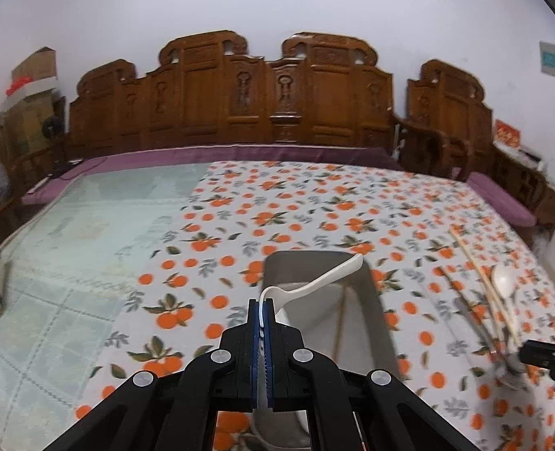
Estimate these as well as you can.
> Figure out whether point (85, 160) or point (109, 425) is nearer the camera.
Point (109, 425)
> Please estimate how far point (253, 117) lies from point (295, 336). Use cm.
Approximately 130.0 cm
> As seen in the photo, which lies farther from the camera: point (216, 81) or point (471, 251)?
Point (216, 81)
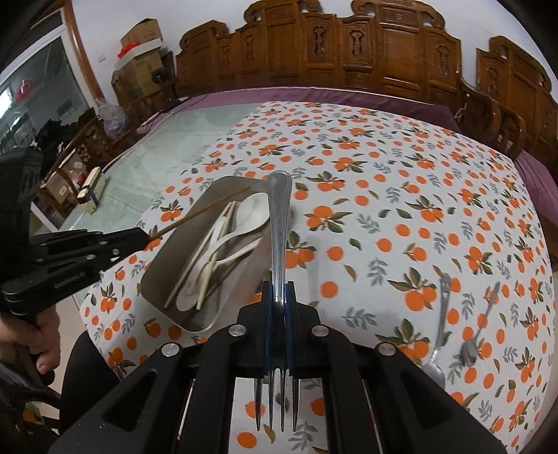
> Figure out whether point (361, 308) or point (196, 287) is nearer the camera.
Point (361, 308)
> Please estimate how far point (143, 119) lies from point (141, 222). Use cm.
Approximately 160.2 cm
> As seen in the photo, which lies farther from the camera: point (143, 119) or point (141, 222)?
Point (143, 119)
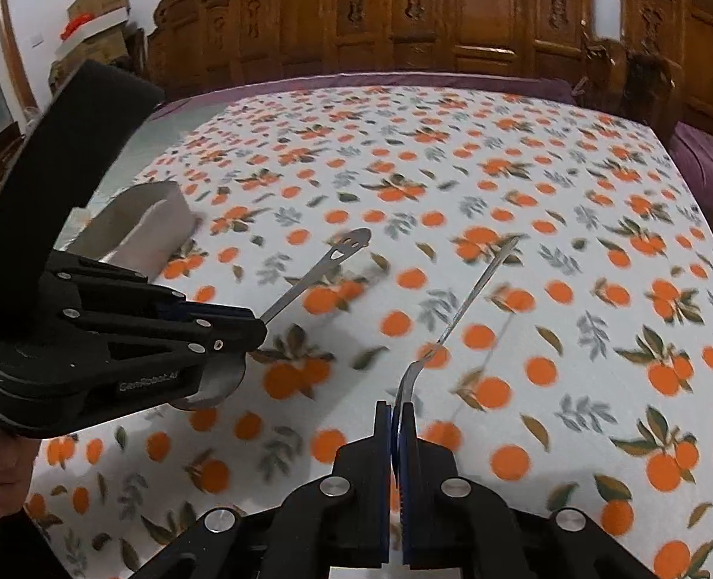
> Figure out whether point (577, 87) or point (243, 218) is nearer the camera.
Point (243, 218)
> Please estimate how far point (243, 218) lies from point (619, 279). Use cm.
Approximately 35.0 cm
> As seen in the photo, which lies farther from the camera: point (619, 279) or point (438, 506)?
Point (619, 279)
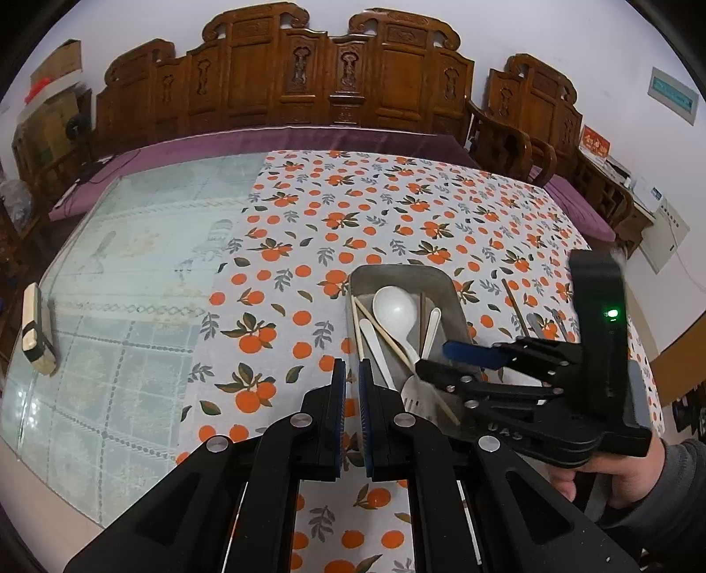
> Figure out whether point (409, 165) or point (418, 353) is nearer the camera.
Point (418, 353)
> Please estimate how far point (564, 169) lies from point (409, 165). Use cm.
Approximately 134.0 cm
> As seen in the photo, which lies farther from the camera: point (437, 366) or point (245, 219)?
Point (245, 219)
